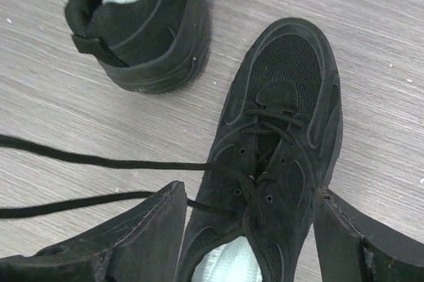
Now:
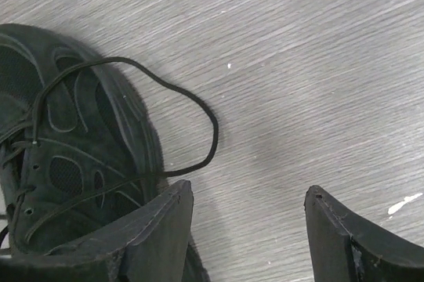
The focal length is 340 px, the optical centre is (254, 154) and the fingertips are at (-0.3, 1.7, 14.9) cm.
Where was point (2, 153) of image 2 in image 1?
[253, 122]
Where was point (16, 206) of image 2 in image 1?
[260, 185]
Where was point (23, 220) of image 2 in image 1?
[264, 203]
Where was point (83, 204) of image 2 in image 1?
[295, 216]
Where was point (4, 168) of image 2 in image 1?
[249, 136]
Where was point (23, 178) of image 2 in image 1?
[271, 163]
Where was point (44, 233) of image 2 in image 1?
[270, 224]
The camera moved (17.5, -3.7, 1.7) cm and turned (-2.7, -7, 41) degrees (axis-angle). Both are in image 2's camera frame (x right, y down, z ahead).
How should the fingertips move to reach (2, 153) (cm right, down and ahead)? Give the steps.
Match in image 1: (253, 122)
Lens distortion: small
With the camera's turn undone = (253, 122) rotated by (2.7, 7, -41) degrees = (265, 101)
Parallax in x = 265 − 2 = 263 px
Pixels from centre = 265 − 254 = 11 px
Depth = (focal length × move right − pixels from centre × move ahead) ÷ parallax = (340 × 17.5 − 11 × 1.7) ÷ 263 = (5950 − 18.7) ÷ 263 = 5931.3 ÷ 263 = 22.6 cm
Right of the camera ≈ -17.0 cm
Down from the camera ≈ -0.1 cm
From the fingertips = (right, down, depth) − fingertips = (-17.0, -0.1, 22.6) − (-0.3, 1.7, 14.9) = (-16.7, -1.8, 7.7) cm
Between the fingers? no
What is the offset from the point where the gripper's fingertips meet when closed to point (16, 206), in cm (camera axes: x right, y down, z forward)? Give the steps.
Match in image 1: (260, 185)
Lens distortion: small
With the camera's turn undone = (260, 185) rotated by (2.7, 7, -41) degrees = (312, 145)
Parallax in x = 312 − 16 = 296 px
Pixels from centre = 312 − 254 = 58 px
Depth = (focal length × move right − pixels from centre × move ahead) ÷ parallax = (340 × 17.5 − 58 × 1.7) ÷ 296 = (5950 − 98.6) ÷ 296 = 5851.4 ÷ 296 = 19.8 cm
Right of the camera ≈ -14.0 cm
Down from the camera ≈ 3.1 cm
From the fingertips = (right, down, depth) − fingertips = (-14.0, 3.1, 19.8) − (-0.3, 1.7, 14.9) = (-13.7, 1.4, 4.9) cm
Between the fingers? no
